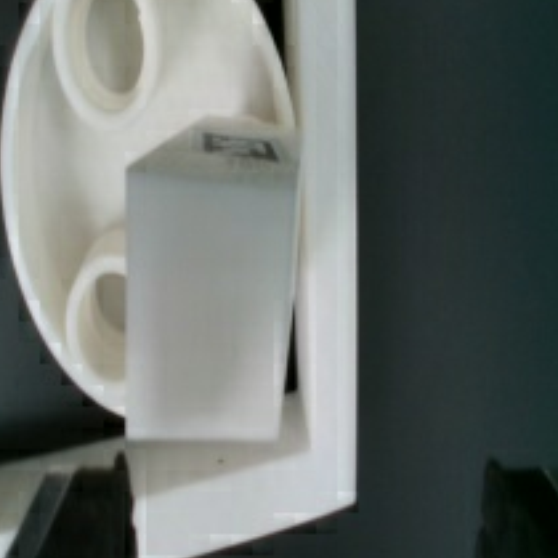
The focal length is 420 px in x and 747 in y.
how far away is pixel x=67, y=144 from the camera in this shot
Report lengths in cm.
16.0 centimeters
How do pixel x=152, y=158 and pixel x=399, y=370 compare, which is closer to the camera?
pixel x=152, y=158
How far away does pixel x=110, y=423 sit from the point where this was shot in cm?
19.2 centimeters
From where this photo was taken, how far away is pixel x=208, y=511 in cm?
17.7 centimeters
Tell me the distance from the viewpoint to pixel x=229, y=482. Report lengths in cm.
17.6 centimeters
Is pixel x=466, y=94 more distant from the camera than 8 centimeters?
yes
